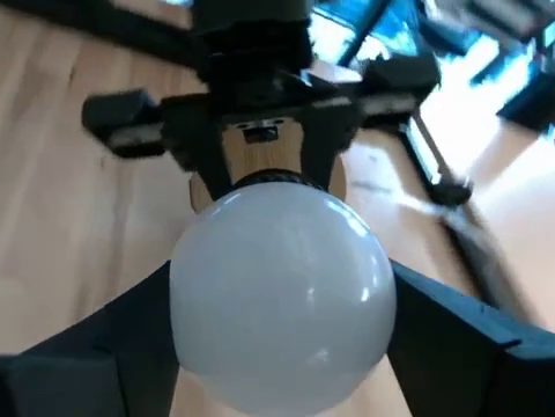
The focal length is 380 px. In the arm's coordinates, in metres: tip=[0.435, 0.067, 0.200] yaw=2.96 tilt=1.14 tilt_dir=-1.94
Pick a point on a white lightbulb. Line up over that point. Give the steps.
White lightbulb: pixel (282, 289)
Going straight down, the gripper lands at: (283, 273)
Offset right in the image ≈ -0.011 m
Offset up in the image ≈ -0.018 m
Image right, in the arm's axes = (cos(yaw), sin(yaw)) = (cos(2.96), sin(2.96)) = (-0.984, 0.181)
Image up, in the arm's axes = (-sin(yaw), cos(yaw)) = (-0.181, -0.984)
Move = offset right × image right + offset up × image up = -0.011 × (-0.984, 0.181) + (-0.018) × (-0.181, -0.984) = (0.014, 0.016) m
Goal = tip + move = (0.435, 0.067) + (0.014, 0.016) = (0.449, 0.083) m
Distance to move = √(0.014² + 0.016²) = 0.021 m
Lined up before the move (within 0.02 m)? 0.021 ≥ 0.02, so no
